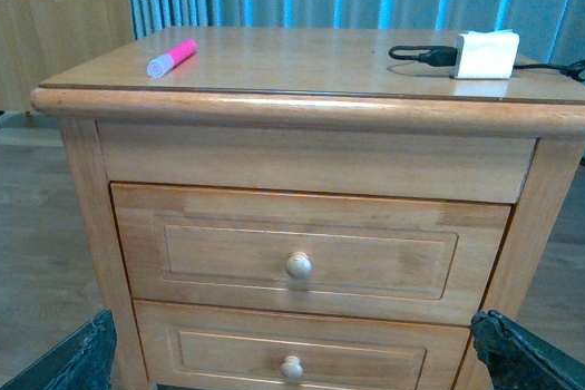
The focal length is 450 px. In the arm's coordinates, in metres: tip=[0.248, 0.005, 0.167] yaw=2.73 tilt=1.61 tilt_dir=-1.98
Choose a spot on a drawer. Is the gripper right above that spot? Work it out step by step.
Drawer: pixel (220, 250)
Going straight down, the gripper lands: below the image
Gap right in the image ~ -0.049 m
Gap up in the image ~ 0.308 m
Image right, in the arm's axes = (cos(yaw), sin(yaw)) = (cos(2.73), sin(2.73)) = (-0.916, 0.400)
Image up, in the arm's axes = (-sin(yaw), cos(yaw)) = (-0.400, -0.916)
Move = gap right * image right + gap up * image up = -0.049 * (-0.916, 0.400) + 0.308 * (-0.400, -0.916) = (-0.078, -0.302) m
Goal = tip + move = (0.248, 0.005) + (-0.078, -0.302) = (0.170, -0.297) m
Length of the move = sqrt((-0.078)**2 + (-0.302)**2) = 0.312 m
Lined up (within 0.02 m)? 0.312 >= 0.02, so no
